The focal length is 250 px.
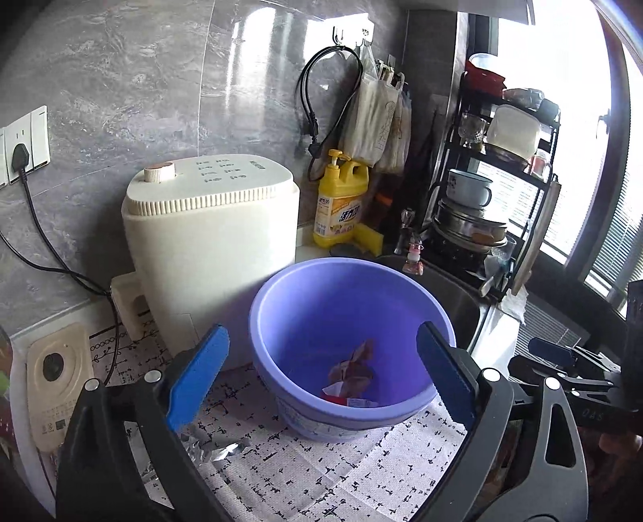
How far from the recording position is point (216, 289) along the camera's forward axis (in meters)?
0.226

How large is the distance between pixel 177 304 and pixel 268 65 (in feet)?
1.377

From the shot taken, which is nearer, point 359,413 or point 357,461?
point 359,413

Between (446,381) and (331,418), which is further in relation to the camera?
(331,418)

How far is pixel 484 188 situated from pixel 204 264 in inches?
25.78

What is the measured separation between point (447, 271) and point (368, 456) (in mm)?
510

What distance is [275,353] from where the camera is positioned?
0.267 metres

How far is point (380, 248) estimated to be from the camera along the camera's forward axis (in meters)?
0.619

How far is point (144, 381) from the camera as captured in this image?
0.061 m

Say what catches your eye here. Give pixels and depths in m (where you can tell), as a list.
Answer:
- purple plastic bucket (346,305): 0.316 m
- cream appliance (213,249): 0.205 m
- black-and-white patterned mat (322,474)

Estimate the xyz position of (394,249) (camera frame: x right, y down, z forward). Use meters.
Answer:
(0.202, -0.023, 0.664)

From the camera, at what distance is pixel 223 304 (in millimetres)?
239

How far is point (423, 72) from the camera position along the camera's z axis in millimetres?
534

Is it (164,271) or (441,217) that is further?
(441,217)

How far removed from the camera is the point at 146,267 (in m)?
0.193

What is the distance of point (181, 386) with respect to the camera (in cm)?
6.7

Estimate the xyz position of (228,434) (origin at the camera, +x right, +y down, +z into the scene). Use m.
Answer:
(-0.115, 0.218, 0.232)

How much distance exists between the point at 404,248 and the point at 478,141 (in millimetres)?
370
